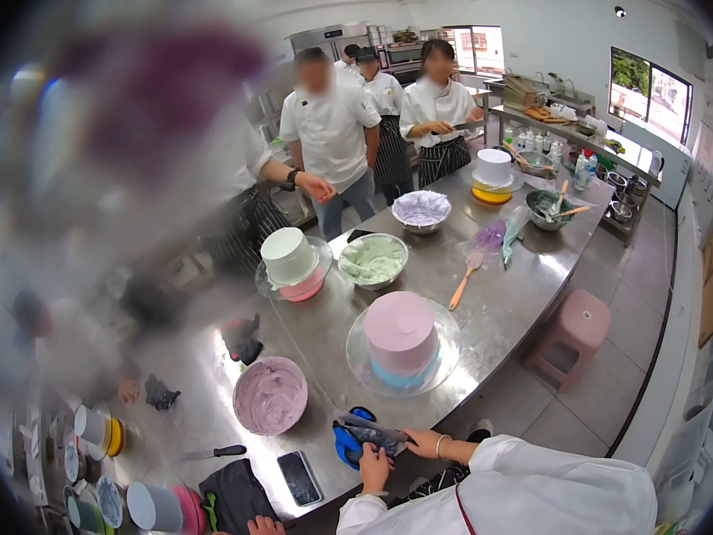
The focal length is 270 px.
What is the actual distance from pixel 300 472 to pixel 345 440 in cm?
16.0

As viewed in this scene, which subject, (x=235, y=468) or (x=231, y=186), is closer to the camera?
(x=235, y=468)

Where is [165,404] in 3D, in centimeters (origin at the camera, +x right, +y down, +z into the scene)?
(-70.2, 49.3, 72.2)

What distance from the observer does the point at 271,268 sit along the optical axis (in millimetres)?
878

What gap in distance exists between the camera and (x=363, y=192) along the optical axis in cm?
175.8

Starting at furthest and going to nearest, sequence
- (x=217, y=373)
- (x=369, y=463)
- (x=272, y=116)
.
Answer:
(x=272, y=116) → (x=217, y=373) → (x=369, y=463)

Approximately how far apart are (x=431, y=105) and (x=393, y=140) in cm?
94.7

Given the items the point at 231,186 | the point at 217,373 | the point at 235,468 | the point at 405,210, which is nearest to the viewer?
the point at 235,468

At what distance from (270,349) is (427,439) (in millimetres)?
563

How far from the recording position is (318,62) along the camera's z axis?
105.7 cm

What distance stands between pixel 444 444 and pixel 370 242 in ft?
2.329

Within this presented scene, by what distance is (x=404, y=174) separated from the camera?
2344 millimetres

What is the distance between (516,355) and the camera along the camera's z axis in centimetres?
130.6

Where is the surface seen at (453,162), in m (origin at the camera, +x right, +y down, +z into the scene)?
(0.527, -0.577, 1.352)

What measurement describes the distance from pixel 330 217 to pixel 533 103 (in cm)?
227.8

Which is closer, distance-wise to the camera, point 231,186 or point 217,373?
point 217,373

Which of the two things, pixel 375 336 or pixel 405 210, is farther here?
pixel 405 210

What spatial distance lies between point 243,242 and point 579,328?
1634mm

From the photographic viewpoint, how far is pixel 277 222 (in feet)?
4.051

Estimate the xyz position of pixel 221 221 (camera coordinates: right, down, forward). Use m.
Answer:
(-0.551, -0.187, 1.004)

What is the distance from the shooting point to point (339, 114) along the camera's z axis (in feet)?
4.456

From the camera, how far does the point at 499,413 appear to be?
119.3 cm

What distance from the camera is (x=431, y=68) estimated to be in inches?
39.56
